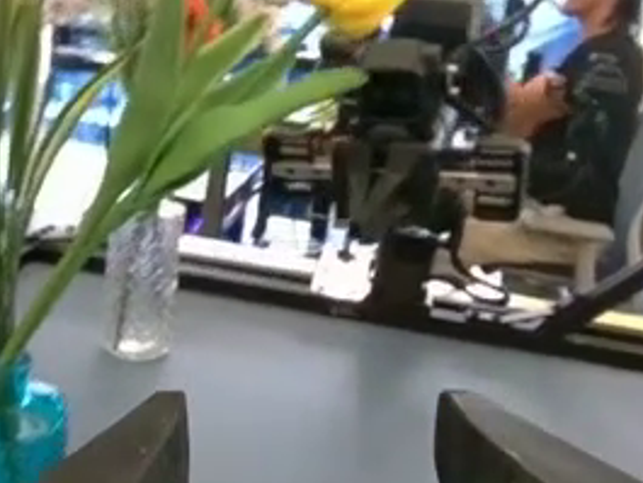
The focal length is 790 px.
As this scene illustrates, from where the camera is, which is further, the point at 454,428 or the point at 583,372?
the point at 583,372

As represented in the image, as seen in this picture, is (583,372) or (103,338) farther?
(583,372)

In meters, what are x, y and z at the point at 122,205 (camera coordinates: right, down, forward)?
(-0.077, -0.014, 0.296)

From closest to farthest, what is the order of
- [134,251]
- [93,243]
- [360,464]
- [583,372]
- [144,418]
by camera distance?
[144,418] < [93,243] < [360,464] < [134,251] < [583,372]

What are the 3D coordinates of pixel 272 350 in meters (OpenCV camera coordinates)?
(-0.042, 0.092, 0.652)

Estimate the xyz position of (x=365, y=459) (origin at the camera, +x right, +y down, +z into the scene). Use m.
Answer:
(0.027, 0.141, 0.502)

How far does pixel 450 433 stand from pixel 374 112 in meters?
0.479

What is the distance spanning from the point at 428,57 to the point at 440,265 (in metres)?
0.280

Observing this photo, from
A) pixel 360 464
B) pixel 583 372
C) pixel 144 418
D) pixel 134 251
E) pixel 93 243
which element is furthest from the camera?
pixel 583 372

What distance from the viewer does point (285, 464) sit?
1.566ft

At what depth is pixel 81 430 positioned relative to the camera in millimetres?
472

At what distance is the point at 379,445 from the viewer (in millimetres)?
524

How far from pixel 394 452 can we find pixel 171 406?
1.441 ft

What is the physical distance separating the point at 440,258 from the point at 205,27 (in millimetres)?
507

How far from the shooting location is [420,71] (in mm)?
539

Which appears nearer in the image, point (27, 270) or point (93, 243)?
point (93, 243)

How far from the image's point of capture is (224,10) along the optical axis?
0.320 meters

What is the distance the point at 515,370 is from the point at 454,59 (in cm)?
28.8

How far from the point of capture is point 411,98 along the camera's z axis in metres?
0.555

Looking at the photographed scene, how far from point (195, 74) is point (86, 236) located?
0.075 meters

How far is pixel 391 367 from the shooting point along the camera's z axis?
0.660 metres

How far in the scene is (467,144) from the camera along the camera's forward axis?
21.86 inches

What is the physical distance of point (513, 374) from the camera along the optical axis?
2.258 ft
